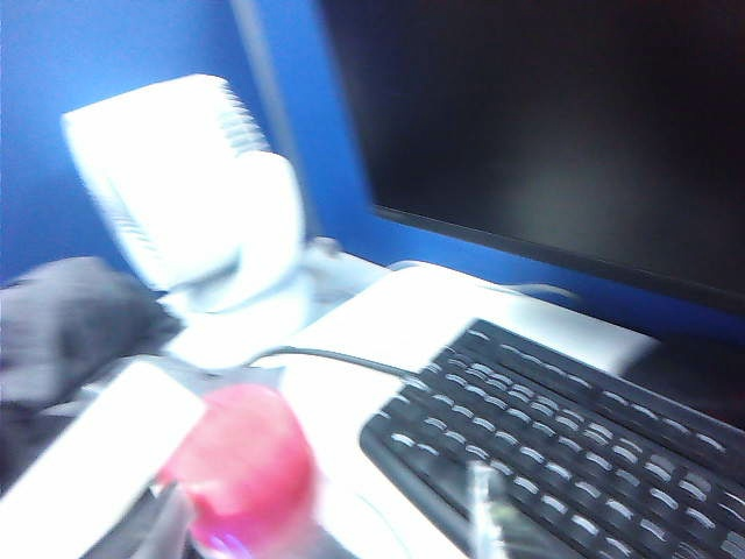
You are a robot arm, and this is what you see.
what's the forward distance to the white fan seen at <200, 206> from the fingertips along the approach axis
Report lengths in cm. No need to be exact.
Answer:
approx. 38 cm
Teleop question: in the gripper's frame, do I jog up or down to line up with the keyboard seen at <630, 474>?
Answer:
down
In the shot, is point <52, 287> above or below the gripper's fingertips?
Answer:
above
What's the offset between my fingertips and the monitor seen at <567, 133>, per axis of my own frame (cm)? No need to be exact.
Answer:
right by 10 cm, up by 1 cm and forward by 20 cm
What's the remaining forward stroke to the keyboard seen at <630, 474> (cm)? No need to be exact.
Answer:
approx. 14 cm
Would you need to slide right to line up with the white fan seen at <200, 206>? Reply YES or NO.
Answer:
NO
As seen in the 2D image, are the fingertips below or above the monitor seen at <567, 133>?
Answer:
below
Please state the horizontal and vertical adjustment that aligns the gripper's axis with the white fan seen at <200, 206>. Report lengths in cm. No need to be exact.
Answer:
left by 16 cm and down by 12 cm
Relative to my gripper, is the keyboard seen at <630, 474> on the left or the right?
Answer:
right
